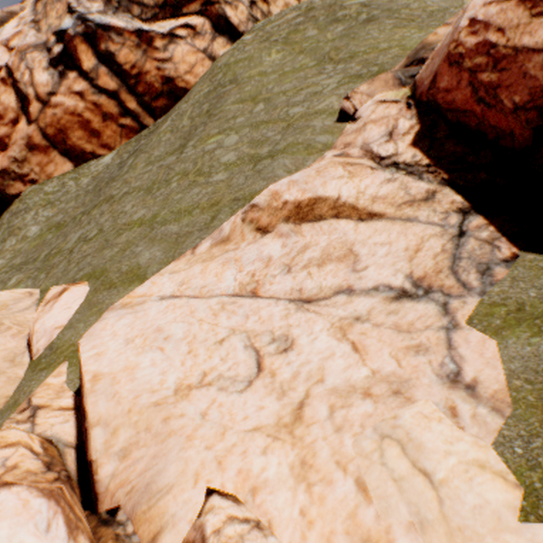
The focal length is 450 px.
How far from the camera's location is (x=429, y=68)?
1126cm

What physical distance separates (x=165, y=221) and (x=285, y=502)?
11.4 m

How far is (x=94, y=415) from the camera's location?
7374 millimetres

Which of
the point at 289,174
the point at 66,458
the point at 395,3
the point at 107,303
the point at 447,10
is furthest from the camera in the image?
the point at 395,3

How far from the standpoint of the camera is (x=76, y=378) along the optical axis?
10.2 m

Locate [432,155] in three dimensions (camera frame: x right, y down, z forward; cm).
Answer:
(362, -265, 1051)

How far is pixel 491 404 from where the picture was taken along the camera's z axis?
676cm

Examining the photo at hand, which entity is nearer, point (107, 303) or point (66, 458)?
point (66, 458)

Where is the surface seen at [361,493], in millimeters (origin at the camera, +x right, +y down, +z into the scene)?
(1116, 2802, 5940)

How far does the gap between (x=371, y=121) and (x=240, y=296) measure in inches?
245

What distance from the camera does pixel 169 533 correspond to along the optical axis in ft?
18.1

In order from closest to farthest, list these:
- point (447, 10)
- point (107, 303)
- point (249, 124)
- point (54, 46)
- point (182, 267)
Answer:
point (182, 267) < point (107, 303) < point (249, 124) < point (447, 10) < point (54, 46)

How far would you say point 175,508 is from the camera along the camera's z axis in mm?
5756

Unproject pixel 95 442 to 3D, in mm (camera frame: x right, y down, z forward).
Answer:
(-2795, 2697, 7104)

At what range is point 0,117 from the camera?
33835 millimetres

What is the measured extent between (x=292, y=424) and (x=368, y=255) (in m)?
4.04

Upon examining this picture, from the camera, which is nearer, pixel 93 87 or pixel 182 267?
pixel 182 267

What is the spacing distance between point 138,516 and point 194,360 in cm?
276

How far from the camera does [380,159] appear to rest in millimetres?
11059

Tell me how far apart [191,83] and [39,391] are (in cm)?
2815

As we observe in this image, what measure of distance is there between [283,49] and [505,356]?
24.6 metres

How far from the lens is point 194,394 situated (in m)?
7.51

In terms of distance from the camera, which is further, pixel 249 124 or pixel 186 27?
pixel 186 27
